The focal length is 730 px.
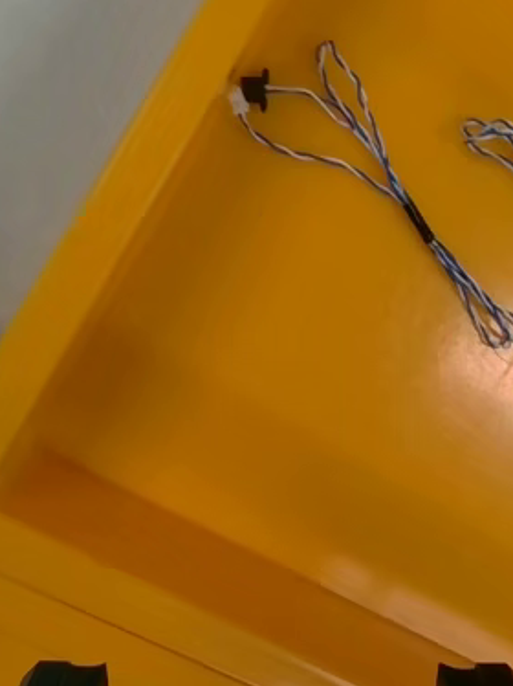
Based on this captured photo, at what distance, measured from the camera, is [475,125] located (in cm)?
28.4

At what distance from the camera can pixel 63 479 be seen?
25.2 centimetres

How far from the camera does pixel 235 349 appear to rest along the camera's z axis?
0.277 m

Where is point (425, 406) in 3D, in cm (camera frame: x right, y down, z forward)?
(6.9, 2.6, 29.3)

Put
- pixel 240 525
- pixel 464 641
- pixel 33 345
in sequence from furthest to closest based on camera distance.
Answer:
1. pixel 464 641
2. pixel 240 525
3. pixel 33 345

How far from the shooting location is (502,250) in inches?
11.48

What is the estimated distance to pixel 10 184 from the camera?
258 millimetres

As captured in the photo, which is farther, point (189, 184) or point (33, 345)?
point (189, 184)

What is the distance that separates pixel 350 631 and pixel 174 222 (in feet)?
0.542

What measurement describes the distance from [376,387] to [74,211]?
0.439 feet

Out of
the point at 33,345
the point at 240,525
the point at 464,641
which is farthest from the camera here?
the point at 464,641

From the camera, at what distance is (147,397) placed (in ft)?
0.896

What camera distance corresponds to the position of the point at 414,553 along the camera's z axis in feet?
0.985

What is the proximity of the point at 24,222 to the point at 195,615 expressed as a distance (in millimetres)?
146

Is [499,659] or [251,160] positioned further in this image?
[499,659]

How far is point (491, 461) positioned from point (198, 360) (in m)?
0.131

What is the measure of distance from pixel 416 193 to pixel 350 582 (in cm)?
15.9

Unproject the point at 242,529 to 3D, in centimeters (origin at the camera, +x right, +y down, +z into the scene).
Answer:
(-0.5, 7.3, 28.6)

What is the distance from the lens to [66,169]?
0.260m

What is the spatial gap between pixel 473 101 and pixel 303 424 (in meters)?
0.144

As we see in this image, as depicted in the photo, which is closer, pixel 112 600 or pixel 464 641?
pixel 112 600

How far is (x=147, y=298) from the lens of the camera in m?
0.269

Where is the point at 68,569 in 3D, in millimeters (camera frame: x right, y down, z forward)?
(-54, 65, 210)
